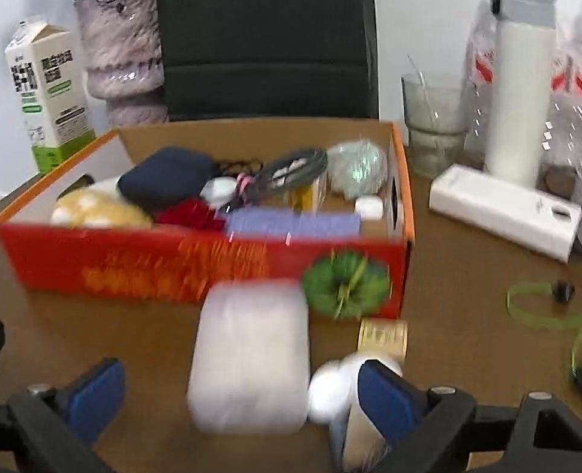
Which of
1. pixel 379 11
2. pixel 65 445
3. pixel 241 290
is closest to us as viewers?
pixel 65 445

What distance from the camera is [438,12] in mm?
494

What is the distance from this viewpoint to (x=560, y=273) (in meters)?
0.339

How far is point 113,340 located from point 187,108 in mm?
340

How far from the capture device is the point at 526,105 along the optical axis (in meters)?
0.388

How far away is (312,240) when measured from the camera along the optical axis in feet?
0.890

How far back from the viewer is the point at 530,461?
60 millimetres

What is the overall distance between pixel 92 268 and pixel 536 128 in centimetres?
43.4

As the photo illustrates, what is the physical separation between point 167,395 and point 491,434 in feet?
0.723

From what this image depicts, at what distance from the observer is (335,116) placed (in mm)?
492

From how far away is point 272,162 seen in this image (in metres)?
0.477

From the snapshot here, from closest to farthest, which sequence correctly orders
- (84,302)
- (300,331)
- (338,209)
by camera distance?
1. (300,331)
2. (84,302)
3. (338,209)

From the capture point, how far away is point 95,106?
1.975 feet

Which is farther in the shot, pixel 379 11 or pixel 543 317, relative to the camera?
pixel 379 11

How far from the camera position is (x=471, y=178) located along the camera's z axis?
431 millimetres

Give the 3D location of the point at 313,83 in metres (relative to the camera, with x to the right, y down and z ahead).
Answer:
(0.027, -0.171, 0.480)

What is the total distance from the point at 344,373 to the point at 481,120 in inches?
14.08

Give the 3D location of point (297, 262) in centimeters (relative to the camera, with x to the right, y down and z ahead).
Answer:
(0.4, 1.6, 28.1)

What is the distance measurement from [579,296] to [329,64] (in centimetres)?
34.0

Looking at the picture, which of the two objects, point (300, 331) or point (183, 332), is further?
point (183, 332)

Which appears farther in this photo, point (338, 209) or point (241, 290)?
point (338, 209)

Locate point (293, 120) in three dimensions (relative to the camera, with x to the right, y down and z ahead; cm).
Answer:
(0.4, -12.3, 46.6)

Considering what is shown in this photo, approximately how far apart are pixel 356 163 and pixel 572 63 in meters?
0.313
